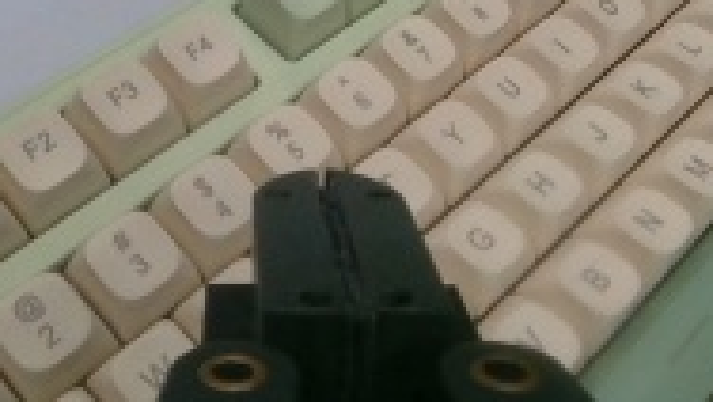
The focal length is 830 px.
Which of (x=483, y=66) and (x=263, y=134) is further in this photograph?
(x=483, y=66)

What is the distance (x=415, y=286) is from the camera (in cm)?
7.9

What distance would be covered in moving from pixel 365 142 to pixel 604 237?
4.9 cm

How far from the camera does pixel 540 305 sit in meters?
0.15

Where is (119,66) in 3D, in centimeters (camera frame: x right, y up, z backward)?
(-4.6, 2.6, -15.5)

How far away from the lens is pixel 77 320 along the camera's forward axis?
0.431 feet

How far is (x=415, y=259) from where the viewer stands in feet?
0.27

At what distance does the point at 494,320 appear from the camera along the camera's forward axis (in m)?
0.15

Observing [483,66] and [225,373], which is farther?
[483,66]

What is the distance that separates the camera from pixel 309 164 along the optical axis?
0.16 metres

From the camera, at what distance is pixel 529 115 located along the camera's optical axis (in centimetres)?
17.7

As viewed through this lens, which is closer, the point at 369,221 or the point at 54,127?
the point at 369,221

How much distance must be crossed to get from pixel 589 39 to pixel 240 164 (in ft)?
0.28

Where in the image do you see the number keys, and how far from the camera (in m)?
[161,244], 0.141 m

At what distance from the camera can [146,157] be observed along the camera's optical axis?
0.513ft

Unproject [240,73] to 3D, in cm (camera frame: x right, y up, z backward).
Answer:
(-2.4, 2.6, -16.6)

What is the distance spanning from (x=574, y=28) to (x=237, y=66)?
78 mm

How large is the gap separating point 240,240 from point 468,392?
0.09 metres
